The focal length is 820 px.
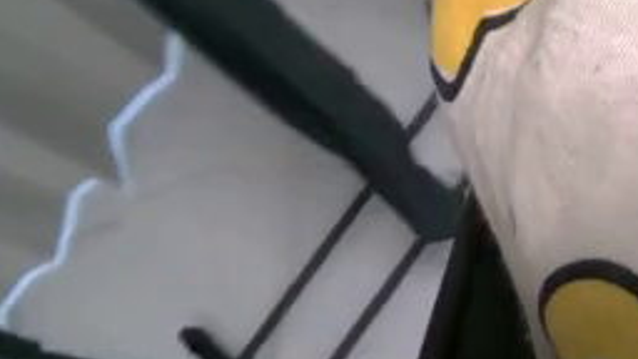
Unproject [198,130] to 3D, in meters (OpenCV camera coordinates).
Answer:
(-0.218, -0.091, 1.614)

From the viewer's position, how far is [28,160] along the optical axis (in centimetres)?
156.2

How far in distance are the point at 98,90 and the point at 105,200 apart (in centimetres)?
21.0

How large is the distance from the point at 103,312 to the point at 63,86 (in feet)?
1.369

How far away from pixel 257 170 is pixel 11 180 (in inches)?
17.21

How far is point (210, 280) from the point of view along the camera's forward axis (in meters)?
1.470

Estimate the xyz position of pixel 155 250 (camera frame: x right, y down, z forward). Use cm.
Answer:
(-28.7, 13.2, 155.8)

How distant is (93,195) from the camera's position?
1.670 meters

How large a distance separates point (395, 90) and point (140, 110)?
0.541m

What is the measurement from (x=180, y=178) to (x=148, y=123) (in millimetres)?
156

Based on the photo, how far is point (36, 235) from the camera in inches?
64.26

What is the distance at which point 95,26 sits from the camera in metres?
1.564

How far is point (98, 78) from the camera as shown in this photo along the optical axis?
1617 mm

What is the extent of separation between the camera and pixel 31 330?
161.9 cm

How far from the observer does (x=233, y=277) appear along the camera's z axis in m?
1.449

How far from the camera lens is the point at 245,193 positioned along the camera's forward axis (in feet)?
4.950

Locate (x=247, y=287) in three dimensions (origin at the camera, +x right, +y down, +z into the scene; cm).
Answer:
(-11.2, 18.7, 142.7)

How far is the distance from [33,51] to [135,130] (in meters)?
0.256
